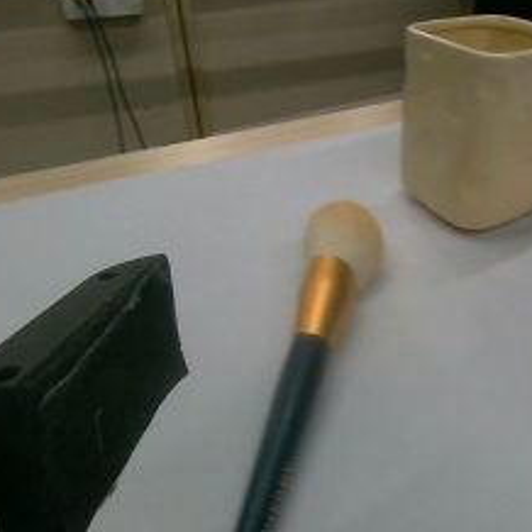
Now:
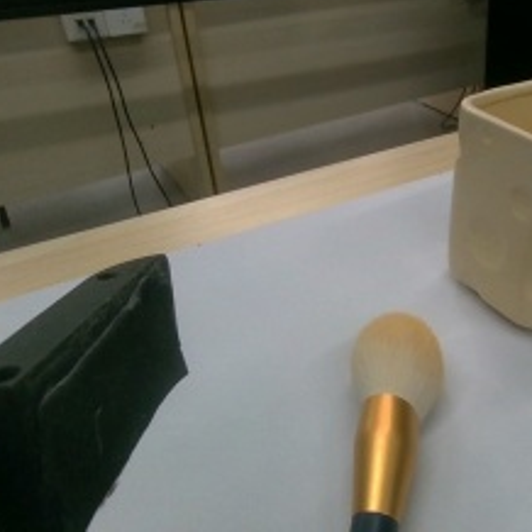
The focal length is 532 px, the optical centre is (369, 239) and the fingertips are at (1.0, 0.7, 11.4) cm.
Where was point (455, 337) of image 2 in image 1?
[399, 235]
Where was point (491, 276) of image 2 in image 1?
[434, 183]
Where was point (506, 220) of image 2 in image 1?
[443, 126]
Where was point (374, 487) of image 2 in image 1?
[314, 317]
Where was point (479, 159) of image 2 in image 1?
[421, 74]
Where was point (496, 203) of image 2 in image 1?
[435, 112]
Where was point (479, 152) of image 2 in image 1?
[421, 67]
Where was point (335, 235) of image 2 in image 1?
[303, 162]
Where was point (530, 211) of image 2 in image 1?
[461, 113]
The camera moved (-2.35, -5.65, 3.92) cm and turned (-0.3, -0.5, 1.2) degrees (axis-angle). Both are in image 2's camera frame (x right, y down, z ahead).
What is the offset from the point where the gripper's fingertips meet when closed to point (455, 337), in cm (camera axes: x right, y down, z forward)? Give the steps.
Same point in image 1: (399, 235)
Lens distortion: small
Corrected for the turn = (399, 235) rotated by (0.3, 0.5, -1.2) degrees = (404, 232)
Disparity in y = 232 − 337 = -105 px
Pixels from centre = 232 − 239 = -7 px
Depth = (focal length × move down − pixels from centre × move ahead) / disparity = (532 × (-5.65) − (-7) × 3.92) / (-105) = (-3005.8 − (-27.44)) / (-105) = -2978.36 / (-105) = 28.4 cm
Right of the camera = (x − centre x) × depth / focal length = (455 − 369) × 28.4 / 532 = 4.6 cm
Down from the camera = (y − centre y) × depth / focal length = (337 − 239) × 28.4 / 532 = 5.2 cm
From the fingertips = (right, down, depth) − fingertips = (4.6, 5.2, 28.4) − (1.0, 0.7, 11.4) = (3.6, 4.5, 17.0) cm
Is that point where the fingertips would close? no
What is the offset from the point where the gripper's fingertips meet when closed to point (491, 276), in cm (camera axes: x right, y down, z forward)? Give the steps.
Same point in image 1: (434, 183)
Lens distortion: small
Corrected for the turn = (434, 183) rotated by (0.3, 0.5, -1.2) degrees = (438, 179)
Disparity in y = 179 − 276 = -97 px
Pixels from centre = 179 − 239 = -60 px
Depth = (focal length × move down − pixels from centre × move ahead) / disparity = (532 × (-5.65) − (-60) × 3.92) / (-97) = (-3005.8 − (-235.2)) / (-97) = -2770.6 / (-97) = 28.6 cm
Right of the camera = (x − centre x) × depth / focal length = (491 − 369) × 28.6 / 532 = 6.6 cm
Down from the camera = (y − centre y) × depth / focal length = (276 − 239) × 28.6 / 532 = 2.0 cm
From the fingertips = (right, down, depth) − fingertips = (6.6, 2.0, 28.6) − (1.0, 0.7, 11.4) = (5.6, 1.3, 17.2) cm
Is that point where the fingertips would close? no
